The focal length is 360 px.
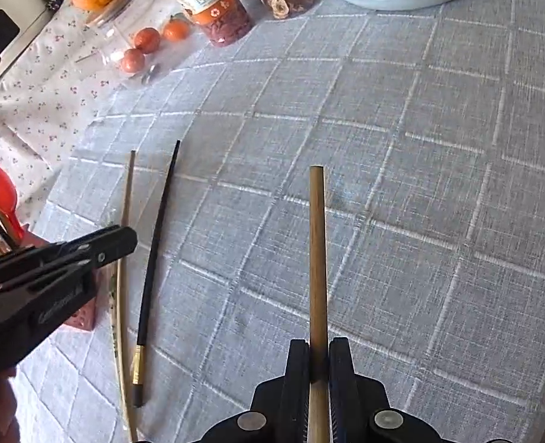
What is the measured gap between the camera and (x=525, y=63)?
0.22m

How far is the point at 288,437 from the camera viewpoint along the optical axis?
0.07m

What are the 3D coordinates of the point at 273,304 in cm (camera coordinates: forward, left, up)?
(23.7, -0.1, -5.5)

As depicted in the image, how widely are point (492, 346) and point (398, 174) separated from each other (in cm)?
12.7

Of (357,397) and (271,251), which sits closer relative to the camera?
(357,397)

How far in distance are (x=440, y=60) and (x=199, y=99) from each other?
0.801 feet

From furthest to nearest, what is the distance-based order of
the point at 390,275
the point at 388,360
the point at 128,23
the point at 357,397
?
the point at 128,23
the point at 390,275
the point at 388,360
the point at 357,397

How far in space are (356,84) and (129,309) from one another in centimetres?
27.5

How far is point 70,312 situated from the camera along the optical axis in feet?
0.47

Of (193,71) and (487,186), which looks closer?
(487,186)

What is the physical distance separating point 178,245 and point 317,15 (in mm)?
280

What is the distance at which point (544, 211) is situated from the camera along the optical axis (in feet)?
0.58

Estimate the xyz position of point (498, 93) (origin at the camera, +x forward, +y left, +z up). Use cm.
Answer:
(22.1, -16.3, 10.1)

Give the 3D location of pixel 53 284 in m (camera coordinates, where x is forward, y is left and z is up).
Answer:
(0.138, 0.098, -0.025)

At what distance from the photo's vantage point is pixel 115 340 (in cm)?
29.1

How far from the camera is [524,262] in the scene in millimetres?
173

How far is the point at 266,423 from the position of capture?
2.97 inches

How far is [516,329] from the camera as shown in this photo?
160 millimetres

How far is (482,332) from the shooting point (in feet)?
0.56

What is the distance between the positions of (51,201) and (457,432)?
54.5 centimetres

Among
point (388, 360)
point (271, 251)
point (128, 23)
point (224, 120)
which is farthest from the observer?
point (128, 23)

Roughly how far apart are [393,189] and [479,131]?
7.7 centimetres
